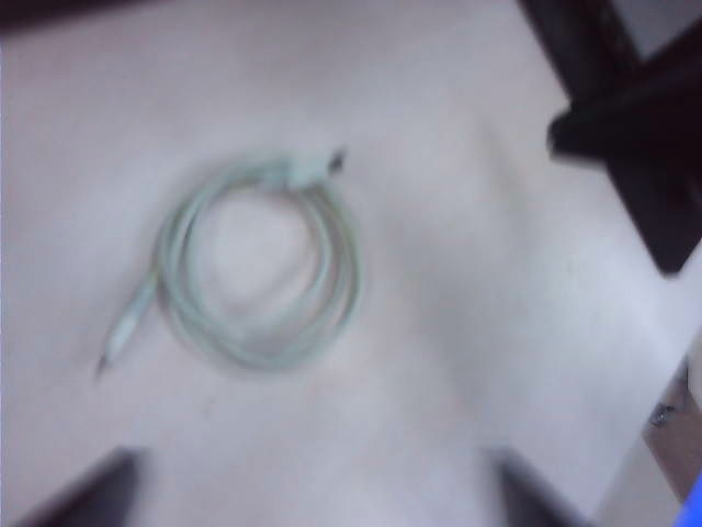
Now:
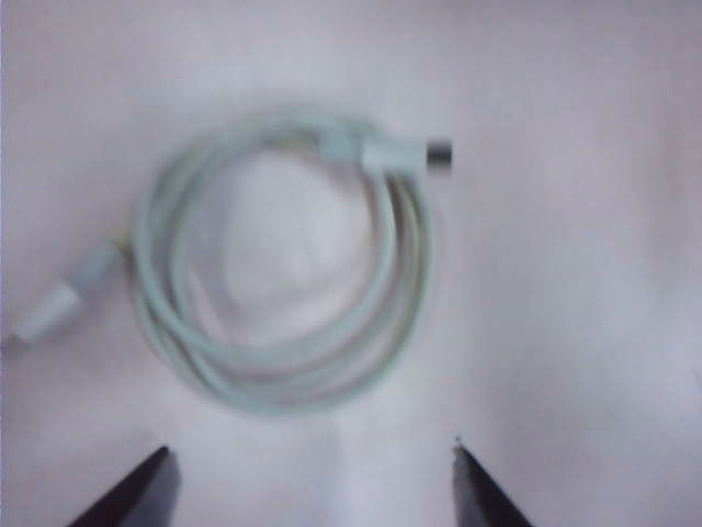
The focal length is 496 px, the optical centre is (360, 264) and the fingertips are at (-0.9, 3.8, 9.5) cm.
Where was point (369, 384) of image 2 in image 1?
[344, 326]
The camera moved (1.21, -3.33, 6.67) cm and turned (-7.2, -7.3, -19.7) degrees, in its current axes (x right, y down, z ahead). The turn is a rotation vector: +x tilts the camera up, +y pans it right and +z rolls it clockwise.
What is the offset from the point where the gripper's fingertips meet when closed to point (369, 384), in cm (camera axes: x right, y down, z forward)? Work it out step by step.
In image 1: (344, 326)
Lens distortion: small
Without the rotation = (344, 326) rotated by (7.2, 7.3, 19.7) degrees = (397, 266)
Parallax in y = 266 - 384 = -118 px
Pixels from centre = 266 - 264 = 2 px
Depth = (focal length * move down - pixels from centre * move ahead) / parallax = (496 * (-3.33) - 2 * 6.67) / (-118) = (-1651.68 - 13.34) / (-118) = -1665.02 / (-118) = 14.1 cm
Right of the camera = (x - centre x) * depth / focal length = (369 - 360) * 14.1 / 496 = 0.3 cm
Down from the camera = (y - centre y) * depth / focal length = (384 - 264) * 14.1 / 496 = 3.4 cm
Offset = (right, down, depth) - fingertips = (0.3, 3.4, 14.1) - (-0.9, 3.8, 9.5) = (1.2, -0.4, 4.6) cm
Between the fingers? no
